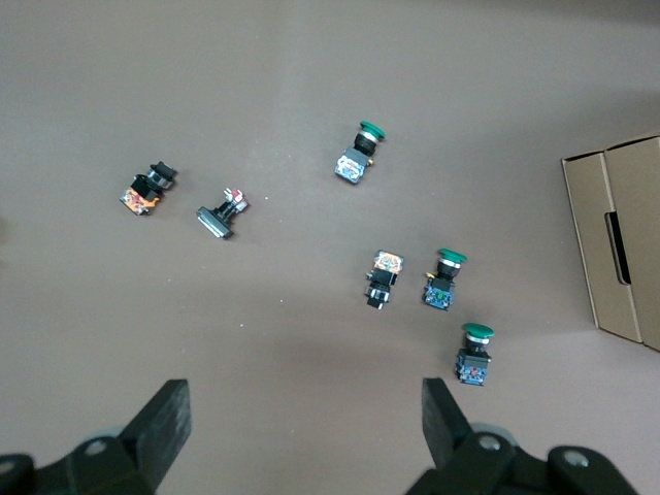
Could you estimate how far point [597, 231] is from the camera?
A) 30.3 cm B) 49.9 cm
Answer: B) 49.9 cm
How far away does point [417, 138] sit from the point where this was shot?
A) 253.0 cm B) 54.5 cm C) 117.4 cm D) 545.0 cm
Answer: B) 54.5 cm
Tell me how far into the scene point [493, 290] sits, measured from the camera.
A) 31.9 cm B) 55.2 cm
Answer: B) 55.2 cm
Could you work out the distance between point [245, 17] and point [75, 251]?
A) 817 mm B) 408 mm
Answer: B) 408 mm
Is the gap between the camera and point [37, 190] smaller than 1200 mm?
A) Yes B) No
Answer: A) Yes
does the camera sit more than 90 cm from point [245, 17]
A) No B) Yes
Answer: A) No
